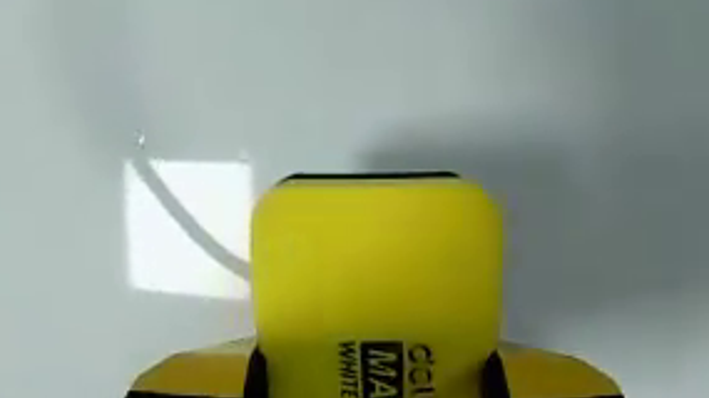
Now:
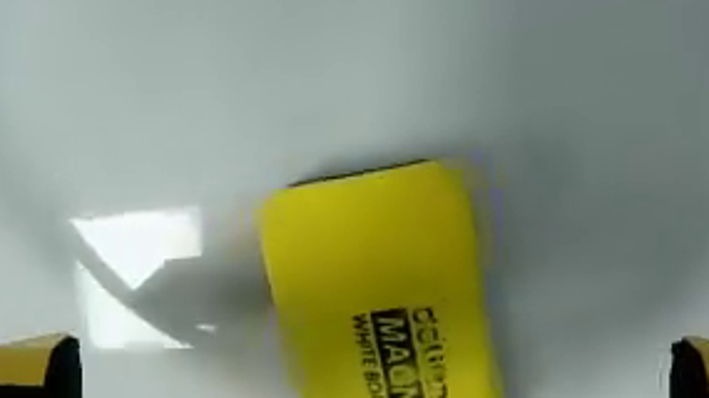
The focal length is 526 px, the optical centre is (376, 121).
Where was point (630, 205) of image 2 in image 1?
[666, 224]
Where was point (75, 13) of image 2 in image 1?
out of view
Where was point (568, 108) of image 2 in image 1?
[624, 124]
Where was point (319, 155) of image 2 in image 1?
[389, 133]
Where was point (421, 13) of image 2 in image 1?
[501, 15]
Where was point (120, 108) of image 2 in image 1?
[208, 64]
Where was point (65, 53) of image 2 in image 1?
[160, 6]
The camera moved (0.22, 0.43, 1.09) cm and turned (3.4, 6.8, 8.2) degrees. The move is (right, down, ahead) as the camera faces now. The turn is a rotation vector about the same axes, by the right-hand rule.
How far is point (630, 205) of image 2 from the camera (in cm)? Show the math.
Match in image 1: (666, 224)
Lens distortion: too large to triangulate
Estimated depth ≈ 14.7 cm
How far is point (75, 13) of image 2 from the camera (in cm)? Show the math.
Match in image 1: out of view, so can't triangulate
Estimated depth ≈ 14.2 cm
